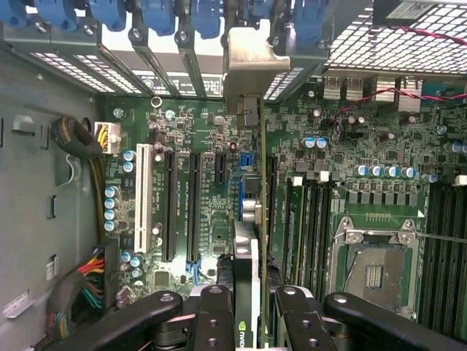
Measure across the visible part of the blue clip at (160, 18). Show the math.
True span ≈ 1.3 cm
Opposite edges: (143, 18), (175, 18)
Span in the image = 175 − 143 = 32 px
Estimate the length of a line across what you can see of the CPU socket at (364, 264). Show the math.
True span ≈ 7.7 cm
Opposite edges: (331, 262), (417, 269)
Span in the image = √((417 − 331)² + (269 − 262)²) = 86 px
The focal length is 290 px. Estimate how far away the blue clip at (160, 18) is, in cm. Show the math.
Distance = focal length × true span ÷ span in the image = 290 × 1.3 ÷ 32 = 11.8 cm
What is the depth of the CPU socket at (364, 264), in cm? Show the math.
Distance = focal length × true span ÷ span in the image = 290 × 7.7 ÷ 86 = 26.0 cm
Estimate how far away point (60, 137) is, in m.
0.169
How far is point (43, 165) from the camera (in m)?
0.168
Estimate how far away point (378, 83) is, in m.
0.209
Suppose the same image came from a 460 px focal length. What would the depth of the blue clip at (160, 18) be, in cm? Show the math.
Distance = focal length × true span ÷ span in the image = 460 × 1.3 ÷ 32 = 18.7 cm
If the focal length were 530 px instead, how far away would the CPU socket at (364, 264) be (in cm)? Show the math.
Distance = focal length × true span ÷ span in the image = 530 × 7.7 ÷ 86 = 47.5 cm
